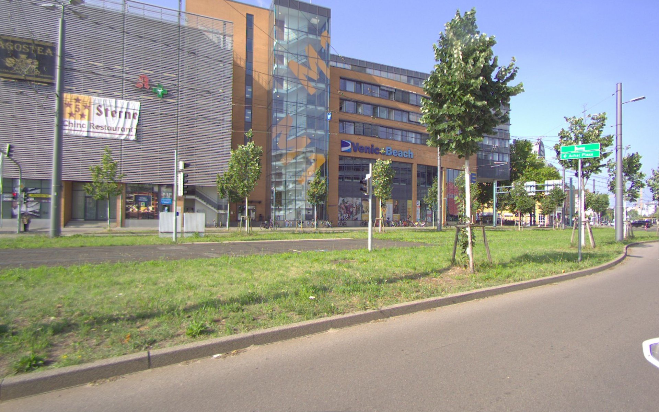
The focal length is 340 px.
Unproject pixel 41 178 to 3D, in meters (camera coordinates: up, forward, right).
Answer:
(2.90, 33.37, -28.71)

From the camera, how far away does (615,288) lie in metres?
6.90

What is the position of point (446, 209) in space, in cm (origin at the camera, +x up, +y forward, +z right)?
(-22, 6329, 2143)

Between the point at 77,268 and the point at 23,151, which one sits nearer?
the point at 77,268

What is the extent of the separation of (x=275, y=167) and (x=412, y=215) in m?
24.8

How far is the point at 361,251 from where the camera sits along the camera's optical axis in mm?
12985

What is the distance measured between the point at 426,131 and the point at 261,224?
30202 millimetres

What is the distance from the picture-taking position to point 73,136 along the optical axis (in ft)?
112

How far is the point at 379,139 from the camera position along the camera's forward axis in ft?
179

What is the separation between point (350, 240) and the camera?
62.9 ft

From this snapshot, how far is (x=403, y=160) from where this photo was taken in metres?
57.4

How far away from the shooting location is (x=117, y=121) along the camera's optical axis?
3549 cm

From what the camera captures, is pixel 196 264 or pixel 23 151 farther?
pixel 23 151

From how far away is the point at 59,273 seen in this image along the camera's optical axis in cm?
762

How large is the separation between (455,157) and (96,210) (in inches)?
1606

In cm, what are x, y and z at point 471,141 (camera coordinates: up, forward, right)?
(157, 825, 341)

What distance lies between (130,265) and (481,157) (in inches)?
2973

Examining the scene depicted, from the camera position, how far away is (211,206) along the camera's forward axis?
40.0 m

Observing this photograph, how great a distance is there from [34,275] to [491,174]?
260ft

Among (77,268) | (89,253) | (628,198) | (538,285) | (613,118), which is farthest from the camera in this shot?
(628,198)

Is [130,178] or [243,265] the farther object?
[130,178]

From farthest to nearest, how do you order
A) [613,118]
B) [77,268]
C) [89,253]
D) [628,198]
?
1. [628,198]
2. [613,118]
3. [89,253]
4. [77,268]

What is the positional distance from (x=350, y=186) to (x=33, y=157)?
124ft
